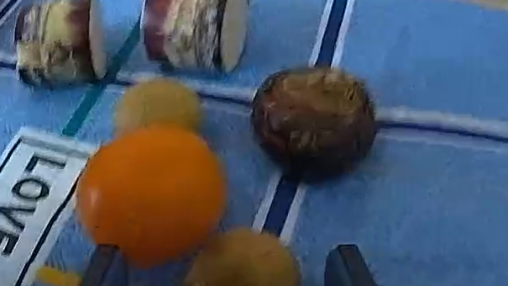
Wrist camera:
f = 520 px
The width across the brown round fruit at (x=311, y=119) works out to 3.5 cm.
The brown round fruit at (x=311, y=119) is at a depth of 14.1 cm.
